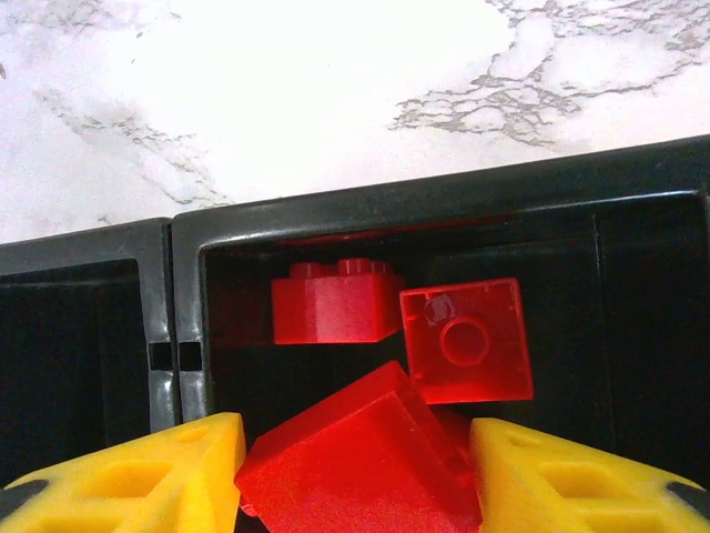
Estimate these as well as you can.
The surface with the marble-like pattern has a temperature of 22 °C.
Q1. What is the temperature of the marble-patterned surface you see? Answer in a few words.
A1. 22 °C

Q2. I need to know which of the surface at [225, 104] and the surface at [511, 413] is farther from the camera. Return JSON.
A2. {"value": "surface at [225, 104]"}

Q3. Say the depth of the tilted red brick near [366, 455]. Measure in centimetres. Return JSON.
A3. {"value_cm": 8.4}

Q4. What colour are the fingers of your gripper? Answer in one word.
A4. Yellow

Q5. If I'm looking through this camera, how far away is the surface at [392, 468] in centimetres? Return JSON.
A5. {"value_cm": 8.4}

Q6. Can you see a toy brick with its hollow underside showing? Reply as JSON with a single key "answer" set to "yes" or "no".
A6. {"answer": "yes"}

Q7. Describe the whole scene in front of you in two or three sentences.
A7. I am looking down at a black bin with red toy bricks inside, and one red brick is between my yellow gripper fingers. Part of another black bin is visible on the left. Behind the bins is a white surface with grey marble-like veins.

